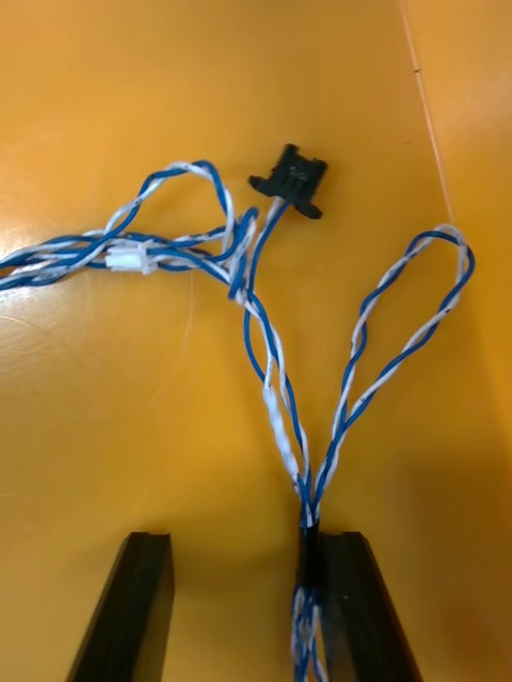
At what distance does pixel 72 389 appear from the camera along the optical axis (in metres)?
0.09

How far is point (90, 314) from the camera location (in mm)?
89

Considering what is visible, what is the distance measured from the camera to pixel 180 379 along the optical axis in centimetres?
9.3

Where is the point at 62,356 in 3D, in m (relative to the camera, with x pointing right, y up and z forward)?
(-0.040, -0.003, 0.091)

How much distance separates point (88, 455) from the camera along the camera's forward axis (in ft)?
0.32

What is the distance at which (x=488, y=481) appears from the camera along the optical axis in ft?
0.33

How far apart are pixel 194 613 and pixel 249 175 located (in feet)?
0.34

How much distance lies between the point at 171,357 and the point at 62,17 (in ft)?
0.23

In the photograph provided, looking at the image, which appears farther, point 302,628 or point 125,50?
point 302,628

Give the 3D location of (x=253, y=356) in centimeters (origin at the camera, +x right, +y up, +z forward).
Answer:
(0.1, -0.3, 9.2)

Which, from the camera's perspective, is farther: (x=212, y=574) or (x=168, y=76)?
(x=212, y=574)

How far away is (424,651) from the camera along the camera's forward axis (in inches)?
4.32

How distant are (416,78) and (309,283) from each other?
1.77 inches

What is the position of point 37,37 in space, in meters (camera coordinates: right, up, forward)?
(-0.040, 0.058, 0.079)

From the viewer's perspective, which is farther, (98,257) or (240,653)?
(240,653)

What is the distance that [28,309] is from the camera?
0.09m

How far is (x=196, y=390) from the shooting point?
93 mm

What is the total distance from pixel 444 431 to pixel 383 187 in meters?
0.06

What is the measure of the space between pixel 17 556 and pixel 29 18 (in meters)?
0.12

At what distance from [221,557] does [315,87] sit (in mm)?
106

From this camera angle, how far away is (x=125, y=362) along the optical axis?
92 millimetres
